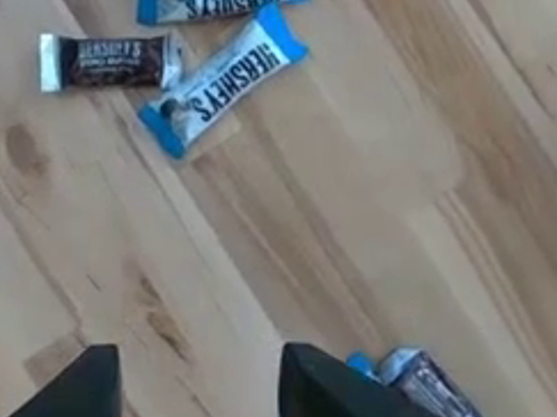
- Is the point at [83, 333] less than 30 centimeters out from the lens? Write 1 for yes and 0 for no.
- 0
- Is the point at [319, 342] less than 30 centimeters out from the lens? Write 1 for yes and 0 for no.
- 0
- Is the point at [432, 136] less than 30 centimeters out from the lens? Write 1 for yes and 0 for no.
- 0
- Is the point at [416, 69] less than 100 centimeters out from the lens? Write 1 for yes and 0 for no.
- 1
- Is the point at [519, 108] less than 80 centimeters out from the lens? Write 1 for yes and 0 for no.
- 1
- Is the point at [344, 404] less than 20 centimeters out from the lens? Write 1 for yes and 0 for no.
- 1
